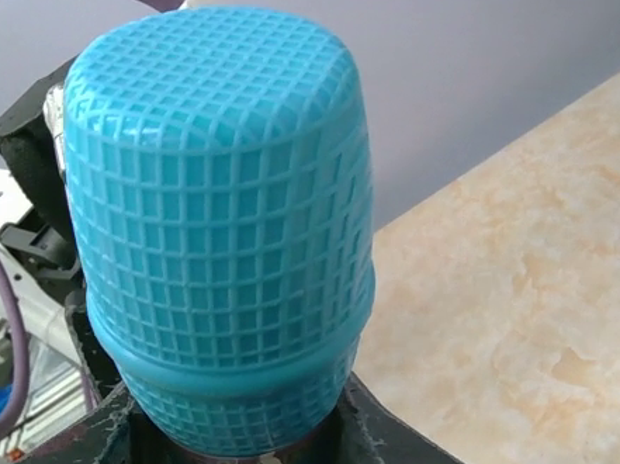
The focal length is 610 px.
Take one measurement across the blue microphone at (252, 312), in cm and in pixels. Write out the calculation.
Real size: about 4.1 cm
Endpoints: (92, 322), (371, 305)
Size in pixels = sqrt((371 - 92)^2 + (322 - 305)^2) = 280 px
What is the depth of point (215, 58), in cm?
7.2
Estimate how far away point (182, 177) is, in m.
0.066
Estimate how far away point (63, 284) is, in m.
0.310
